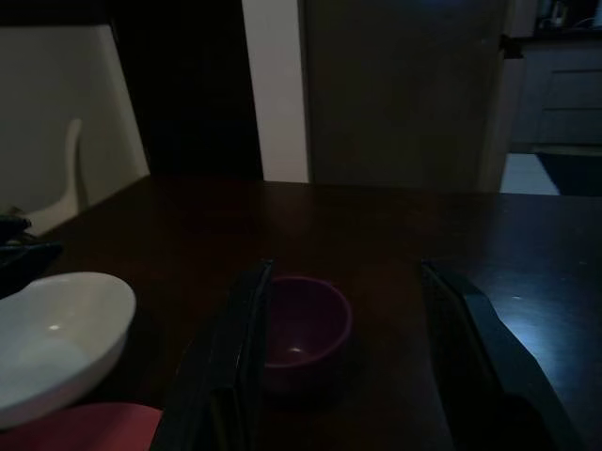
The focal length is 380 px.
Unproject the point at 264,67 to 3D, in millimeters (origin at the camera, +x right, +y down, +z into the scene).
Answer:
(-89, -361, 888)

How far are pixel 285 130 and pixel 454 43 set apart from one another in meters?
0.419

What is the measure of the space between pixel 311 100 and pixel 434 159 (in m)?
0.326

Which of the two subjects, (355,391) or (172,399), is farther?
(355,391)

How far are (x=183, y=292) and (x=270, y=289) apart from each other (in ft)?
1.090

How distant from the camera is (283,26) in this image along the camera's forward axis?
0.824 meters

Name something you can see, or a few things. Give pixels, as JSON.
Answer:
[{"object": "purple bowl", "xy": [303, 328]}]

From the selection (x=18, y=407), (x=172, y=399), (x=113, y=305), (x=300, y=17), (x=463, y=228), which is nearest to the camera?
(x=172, y=399)

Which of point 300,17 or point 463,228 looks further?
point 300,17

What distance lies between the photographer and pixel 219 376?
6.6 cm

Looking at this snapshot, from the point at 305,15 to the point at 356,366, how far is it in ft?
2.546

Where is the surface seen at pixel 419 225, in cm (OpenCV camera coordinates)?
(15.7, 0.7, 50.9)

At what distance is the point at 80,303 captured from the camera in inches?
14.23

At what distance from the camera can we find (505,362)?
0.069 m

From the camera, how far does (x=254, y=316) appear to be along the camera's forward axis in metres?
0.080

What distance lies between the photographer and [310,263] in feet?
1.466

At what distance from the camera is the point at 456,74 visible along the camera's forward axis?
2.705ft

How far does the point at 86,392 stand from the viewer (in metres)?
0.267
